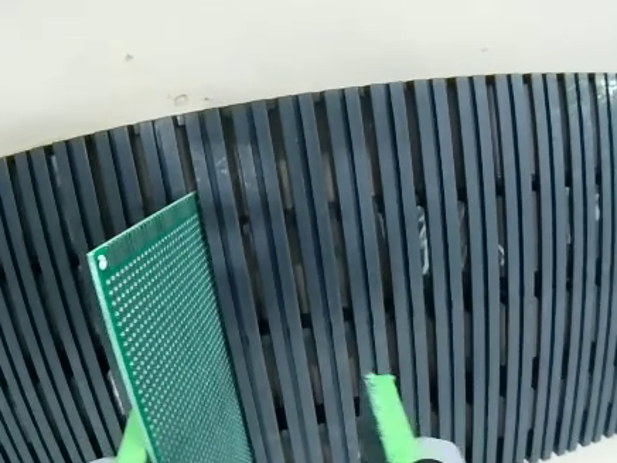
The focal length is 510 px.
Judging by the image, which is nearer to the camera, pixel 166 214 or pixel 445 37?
pixel 166 214

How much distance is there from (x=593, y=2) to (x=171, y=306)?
0.217 metres

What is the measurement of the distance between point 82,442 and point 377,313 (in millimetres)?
131

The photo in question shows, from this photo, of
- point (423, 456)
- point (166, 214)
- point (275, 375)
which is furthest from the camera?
point (275, 375)

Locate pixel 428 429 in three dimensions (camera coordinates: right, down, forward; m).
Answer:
(0.051, 0.082, 0.200)

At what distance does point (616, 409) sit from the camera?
21.2cm

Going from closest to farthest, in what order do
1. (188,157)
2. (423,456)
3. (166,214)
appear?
(423,456), (166,214), (188,157)

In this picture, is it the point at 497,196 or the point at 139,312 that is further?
the point at 497,196

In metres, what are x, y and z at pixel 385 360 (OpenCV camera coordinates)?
(0.030, 0.049, 0.190)

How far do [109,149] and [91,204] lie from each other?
2.0cm

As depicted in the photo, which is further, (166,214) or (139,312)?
(166,214)

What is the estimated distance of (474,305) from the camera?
19.0 centimetres

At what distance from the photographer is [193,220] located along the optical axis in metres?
0.169

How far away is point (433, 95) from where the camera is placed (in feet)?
0.567

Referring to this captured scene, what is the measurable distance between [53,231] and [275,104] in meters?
0.090

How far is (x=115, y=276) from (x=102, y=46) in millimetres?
109

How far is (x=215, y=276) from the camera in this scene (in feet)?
0.584

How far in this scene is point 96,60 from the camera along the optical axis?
177 millimetres

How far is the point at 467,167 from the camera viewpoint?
17.9 centimetres

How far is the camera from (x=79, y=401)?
0.184 meters

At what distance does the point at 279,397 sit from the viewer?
19.5 centimetres

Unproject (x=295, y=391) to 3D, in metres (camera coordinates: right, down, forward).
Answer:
(-0.005, 0.062, 0.193)

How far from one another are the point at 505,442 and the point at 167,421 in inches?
6.18
